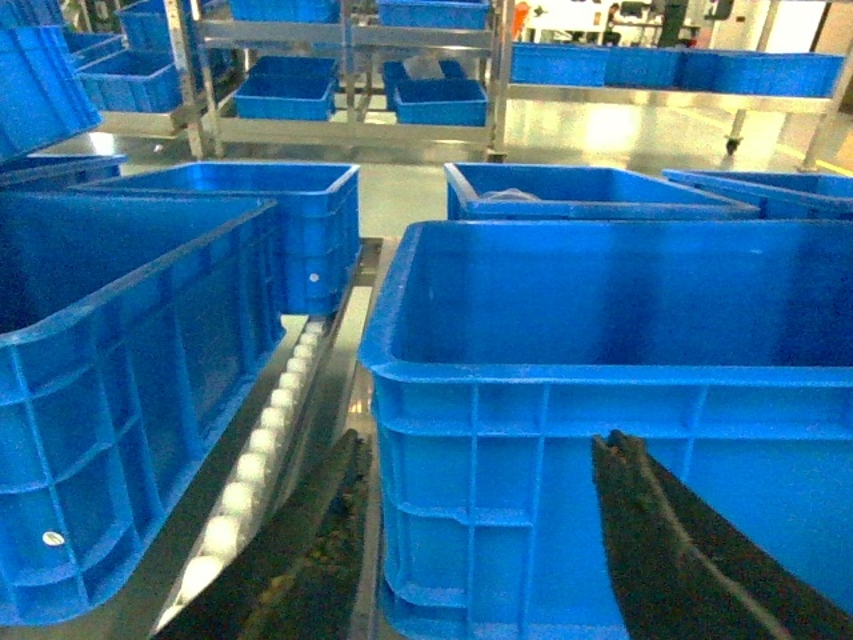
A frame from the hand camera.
<question>In the gripper's frame of reference, is the roller strip at (260, 454) up or down from the jaws' axis, and how much?
(A) 24.4 cm up
(B) 24.4 cm down</question>
<answer>B</answer>
<question>Estimate how far from the lens the roller strip at (260, 454) is.
(A) 27.2 cm
(B) 16.7 cm
(C) 44.6 cm</question>
<answer>C</answer>
<question>Exercise: find the lateral displacement from the fingertips to the roller strip at (260, 454).
(A) 15.5 cm to the right
(B) 15.5 cm to the left</question>
<answer>B</answer>
